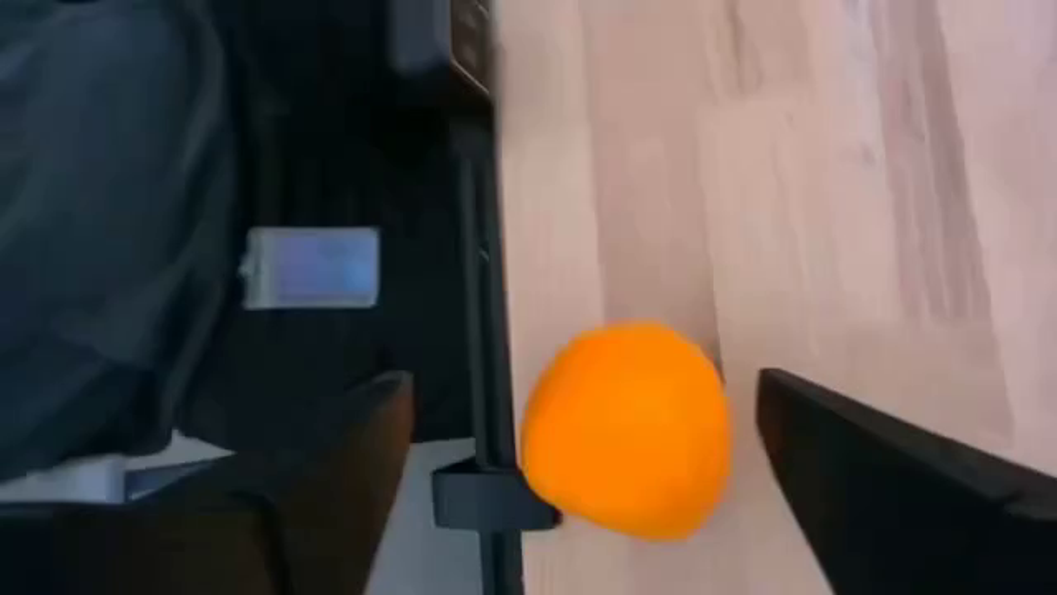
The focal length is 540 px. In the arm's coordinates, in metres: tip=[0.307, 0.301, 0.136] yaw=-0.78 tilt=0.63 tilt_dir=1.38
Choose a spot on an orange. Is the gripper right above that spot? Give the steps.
Orange: pixel (628, 433)
Where the gripper would land: (648, 389)
Error right in the picture ≈ -0.007 m
Error up in the picture ≈ -0.014 m
Picture right, in the arm's axes = (cos(yaw), sin(yaw)) = (cos(-0.78), sin(-0.78)) = (0.711, -0.703)
Picture up, in the arm's axes = (-sin(yaw), cos(yaw)) = (0.703, 0.711)
Move = error right × picture right + error up × picture up = -0.007 × (0.711, -0.703) + (-0.014) × (0.703, 0.711) = (-0.015, -0.005) m
New position = tip + move = (0.307, 0.301) + (-0.015, -0.005) = (0.292, 0.296) m
Length of the move = √((-0.015)² + (-0.005)²) = 0.016 m
Lined up (within 0.02 m)? 0.016 < 0.02, so yes
